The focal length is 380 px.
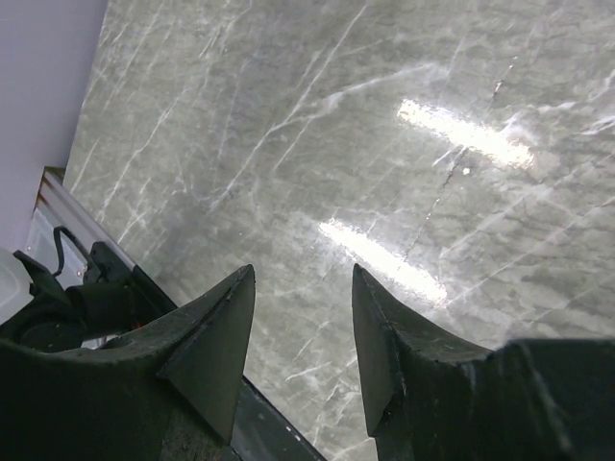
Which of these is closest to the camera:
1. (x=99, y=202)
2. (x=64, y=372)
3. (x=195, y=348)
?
(x=64, y=372)

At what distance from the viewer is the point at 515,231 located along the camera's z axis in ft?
0.771

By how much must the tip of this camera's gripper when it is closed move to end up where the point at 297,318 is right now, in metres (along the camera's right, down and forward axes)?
(-0.010, 0.059, 0.178)

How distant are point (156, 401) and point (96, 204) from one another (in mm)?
526

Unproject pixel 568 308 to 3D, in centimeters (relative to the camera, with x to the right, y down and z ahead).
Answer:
(14.9, 4.7, 22.0)

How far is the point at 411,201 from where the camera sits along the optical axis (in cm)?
27.2

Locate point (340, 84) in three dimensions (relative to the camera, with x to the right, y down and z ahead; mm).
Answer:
(21, -116, 303)

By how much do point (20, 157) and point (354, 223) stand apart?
0.545m

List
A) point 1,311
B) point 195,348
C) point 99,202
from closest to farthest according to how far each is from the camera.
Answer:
point 195,348
point 1,311
point 99,202

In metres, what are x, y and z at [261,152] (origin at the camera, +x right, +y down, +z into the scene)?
(-0.049, -0.070, 0.348)

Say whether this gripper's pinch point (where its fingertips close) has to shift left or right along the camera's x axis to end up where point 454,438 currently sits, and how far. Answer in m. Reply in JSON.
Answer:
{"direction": "right", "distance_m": 0.023}

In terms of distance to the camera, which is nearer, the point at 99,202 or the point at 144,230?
the point at 144,230

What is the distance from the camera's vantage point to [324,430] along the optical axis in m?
0.312

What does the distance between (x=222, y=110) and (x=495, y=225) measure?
27.3cm

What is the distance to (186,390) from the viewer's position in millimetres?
74

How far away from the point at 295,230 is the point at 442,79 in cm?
16.4

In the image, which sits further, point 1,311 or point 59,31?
point 59,31

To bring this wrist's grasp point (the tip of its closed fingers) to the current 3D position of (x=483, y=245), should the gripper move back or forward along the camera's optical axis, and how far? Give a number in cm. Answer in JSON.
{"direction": "forward", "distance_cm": 9.6}

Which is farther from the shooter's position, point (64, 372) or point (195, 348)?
point (195, 348)

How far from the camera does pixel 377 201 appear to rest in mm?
286

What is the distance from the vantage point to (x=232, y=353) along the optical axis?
4.36 inches

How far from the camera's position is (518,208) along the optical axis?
234mm

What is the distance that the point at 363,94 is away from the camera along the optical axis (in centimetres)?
29.2

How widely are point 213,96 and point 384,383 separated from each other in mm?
367

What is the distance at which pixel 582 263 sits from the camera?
8.52 inches

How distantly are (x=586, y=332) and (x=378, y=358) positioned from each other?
196mm

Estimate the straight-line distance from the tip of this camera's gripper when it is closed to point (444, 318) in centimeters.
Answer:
15.1
